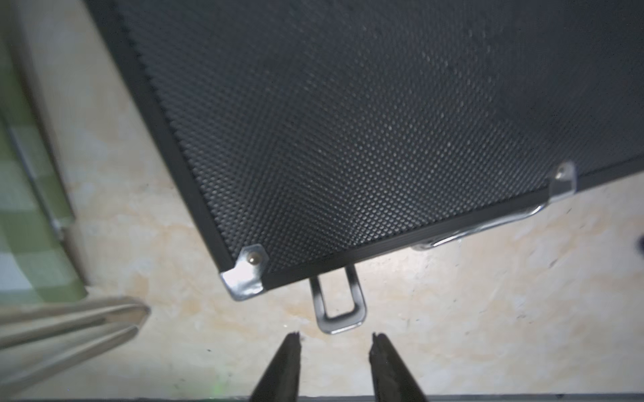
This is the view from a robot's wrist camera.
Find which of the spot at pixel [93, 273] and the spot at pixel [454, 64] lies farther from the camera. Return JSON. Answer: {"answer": "spot at pixel [93, 273]"}
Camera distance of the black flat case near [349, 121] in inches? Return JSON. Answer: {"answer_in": 3.3}
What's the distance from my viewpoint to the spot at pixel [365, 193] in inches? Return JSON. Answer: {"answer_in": 3.5}
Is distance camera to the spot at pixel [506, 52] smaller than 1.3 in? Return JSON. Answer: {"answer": false}
